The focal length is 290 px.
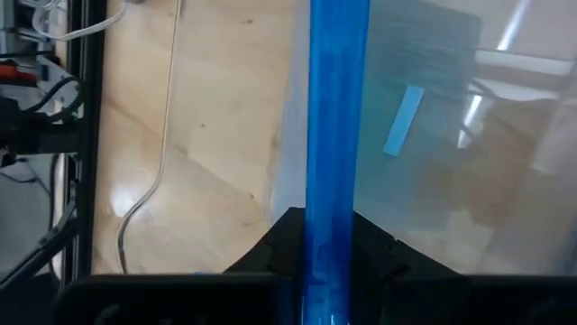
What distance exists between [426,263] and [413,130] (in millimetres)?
112

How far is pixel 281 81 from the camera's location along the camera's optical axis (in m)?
0.212

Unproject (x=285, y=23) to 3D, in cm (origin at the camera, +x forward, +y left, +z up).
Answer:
(20.5, 0.3, 10.0)

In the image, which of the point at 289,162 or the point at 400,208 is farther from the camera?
the point at 289,162

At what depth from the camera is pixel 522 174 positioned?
0.438ft

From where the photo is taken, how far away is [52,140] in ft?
1.271

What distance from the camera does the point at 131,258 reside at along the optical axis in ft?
1.279

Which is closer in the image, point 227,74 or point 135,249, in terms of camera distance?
point 227,74

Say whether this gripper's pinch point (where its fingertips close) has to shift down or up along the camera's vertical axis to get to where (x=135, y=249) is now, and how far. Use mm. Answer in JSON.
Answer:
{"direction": "down", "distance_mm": 92}

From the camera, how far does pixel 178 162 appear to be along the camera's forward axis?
30.1cm

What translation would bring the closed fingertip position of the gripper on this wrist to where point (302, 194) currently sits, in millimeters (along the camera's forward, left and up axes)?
(102, 1, -3)

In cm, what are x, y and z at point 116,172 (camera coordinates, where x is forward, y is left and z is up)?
(38.8, 23.1, -1.1)

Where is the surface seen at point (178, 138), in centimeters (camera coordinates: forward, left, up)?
(29.7, 11.3, 2.7)

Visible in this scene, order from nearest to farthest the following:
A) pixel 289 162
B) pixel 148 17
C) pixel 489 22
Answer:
pixel 489 22 < pixel 289 162 < pixel 148 17

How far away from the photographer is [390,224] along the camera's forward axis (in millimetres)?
173

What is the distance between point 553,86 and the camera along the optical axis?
124 mm

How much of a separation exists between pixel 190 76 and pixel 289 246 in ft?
0.810

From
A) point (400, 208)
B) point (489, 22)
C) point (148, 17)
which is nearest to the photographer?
point (489, 22)

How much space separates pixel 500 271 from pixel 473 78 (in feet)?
0.313

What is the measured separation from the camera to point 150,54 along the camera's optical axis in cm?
31.1

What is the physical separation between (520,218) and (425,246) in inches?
1.87

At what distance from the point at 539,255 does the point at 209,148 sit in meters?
0.239

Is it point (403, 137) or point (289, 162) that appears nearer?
point (403, 137)

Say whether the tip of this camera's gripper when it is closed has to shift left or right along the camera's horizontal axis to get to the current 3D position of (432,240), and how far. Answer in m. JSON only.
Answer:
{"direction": "right", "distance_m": 0.069}

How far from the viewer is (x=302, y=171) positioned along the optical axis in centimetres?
20.9

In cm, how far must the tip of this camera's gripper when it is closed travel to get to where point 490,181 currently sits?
9.4

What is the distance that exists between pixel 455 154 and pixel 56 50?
0.523m
